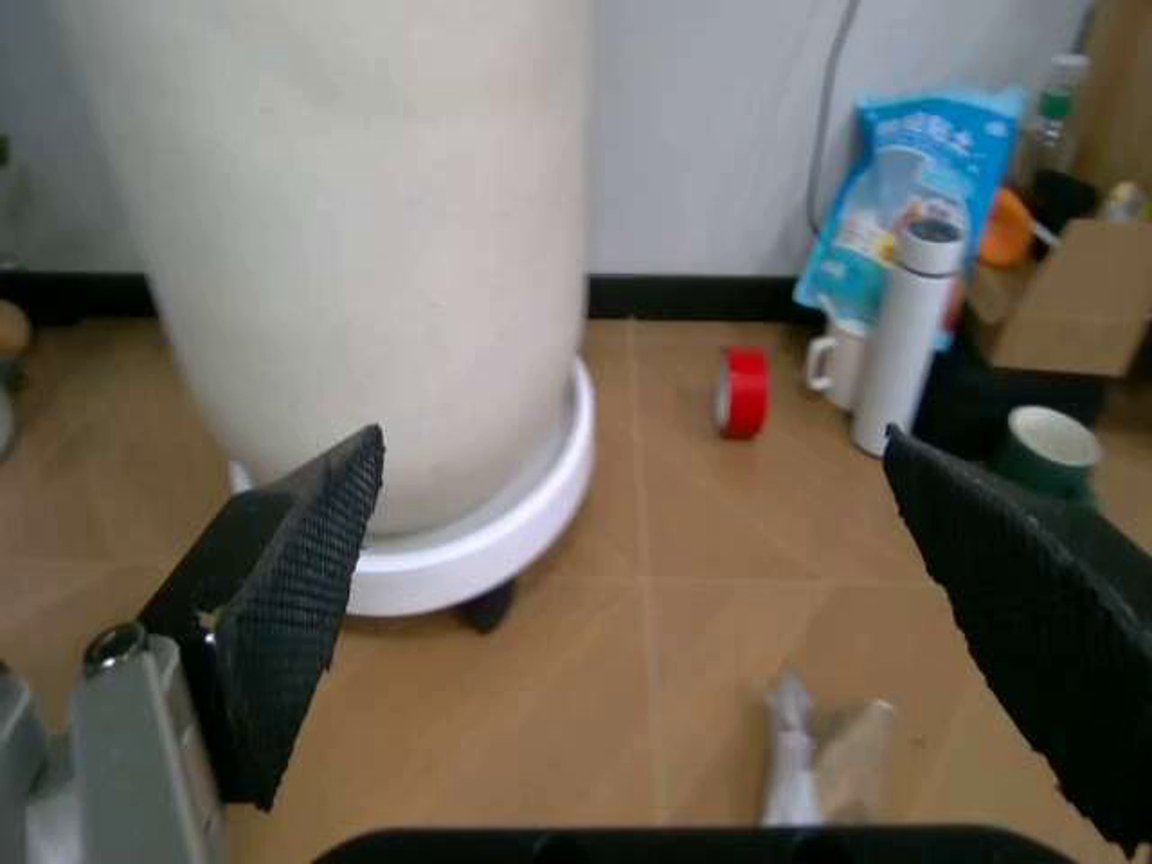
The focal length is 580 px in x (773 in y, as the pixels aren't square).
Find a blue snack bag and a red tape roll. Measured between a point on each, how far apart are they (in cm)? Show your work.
Blue snack bag: at (927, 171), depth ≈ 74.8 cm
Red tape roll: at (740, 391), depth ≈ 73.2 cm
Offset in the image plane ≈ 33.0 cm
Depth offset = 74.8 − 73.2 = 1.6 cm
Total distance = √(offset in the image plane² + depth offset²) = √(33.0² + 1.6²) = 33.0 cm
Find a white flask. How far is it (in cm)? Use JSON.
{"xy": [911, 333], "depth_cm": 67.7}
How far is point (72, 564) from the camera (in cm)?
66.0
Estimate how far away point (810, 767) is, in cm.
47.0
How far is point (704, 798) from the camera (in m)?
0.50
